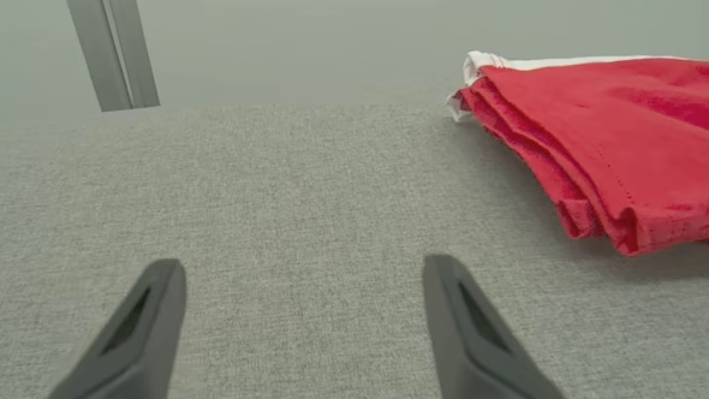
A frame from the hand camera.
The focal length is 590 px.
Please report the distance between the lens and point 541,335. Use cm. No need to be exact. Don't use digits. Twenty-two centimetres
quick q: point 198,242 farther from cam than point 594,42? Nope
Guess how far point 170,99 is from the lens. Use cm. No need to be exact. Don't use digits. Seventy-two centimetres
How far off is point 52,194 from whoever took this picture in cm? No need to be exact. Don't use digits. Thirty-one centimetres
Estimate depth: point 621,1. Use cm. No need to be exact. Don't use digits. Seventy-five centimetres
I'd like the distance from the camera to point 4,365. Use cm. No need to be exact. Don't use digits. Twenty-one centimetres
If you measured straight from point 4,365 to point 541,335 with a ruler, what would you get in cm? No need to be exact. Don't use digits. Twenty centimetres
